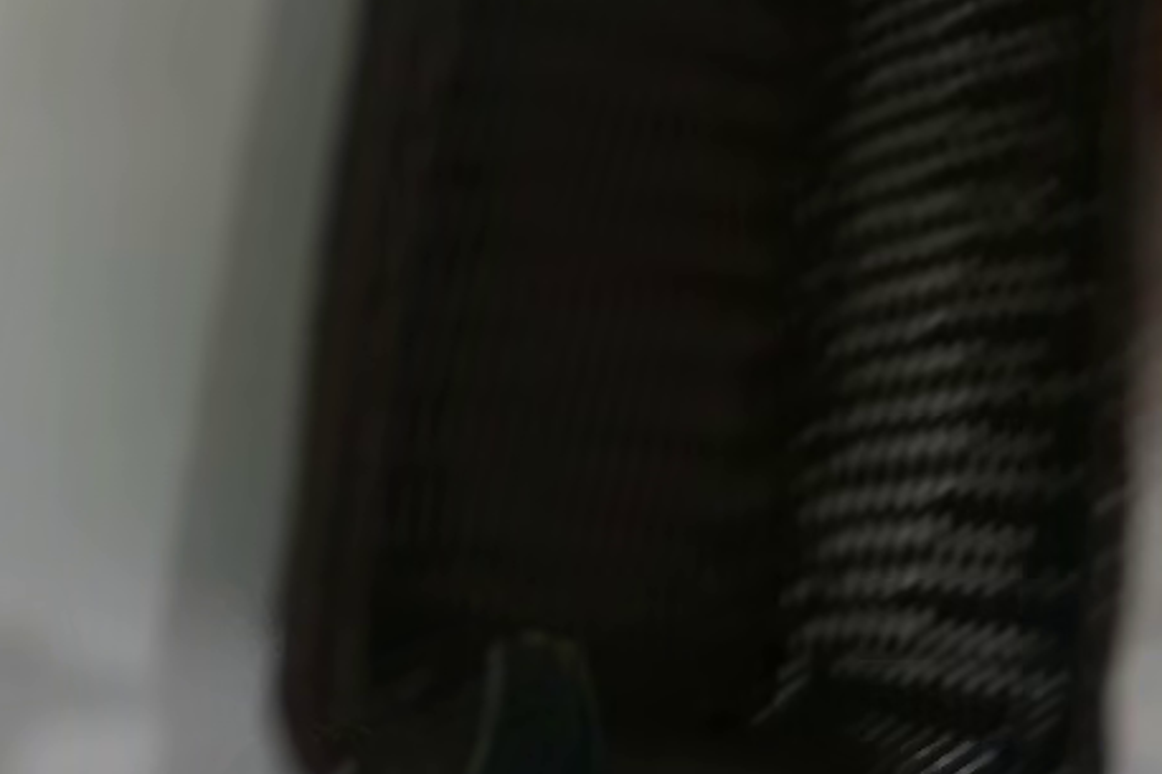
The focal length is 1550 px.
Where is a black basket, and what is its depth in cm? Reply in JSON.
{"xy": [706, 326], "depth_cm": 43.8}
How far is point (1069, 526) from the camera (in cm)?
36.1
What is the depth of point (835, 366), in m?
0.43
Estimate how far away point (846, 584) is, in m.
0.42
